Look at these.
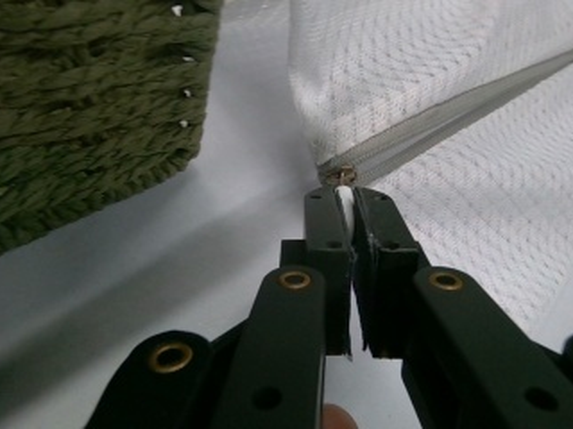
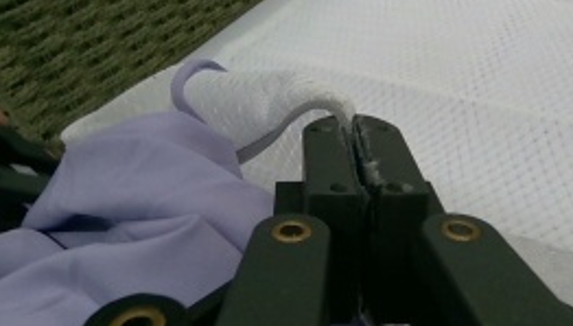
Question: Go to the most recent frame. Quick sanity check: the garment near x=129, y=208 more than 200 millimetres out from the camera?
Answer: No

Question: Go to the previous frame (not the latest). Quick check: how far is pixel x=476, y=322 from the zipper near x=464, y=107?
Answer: Roughly 138 millimetres in a straight line.

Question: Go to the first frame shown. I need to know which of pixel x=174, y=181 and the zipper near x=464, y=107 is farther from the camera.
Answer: The zipper near x=464, y=107, by depth.

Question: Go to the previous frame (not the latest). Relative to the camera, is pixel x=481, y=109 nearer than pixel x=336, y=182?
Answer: No

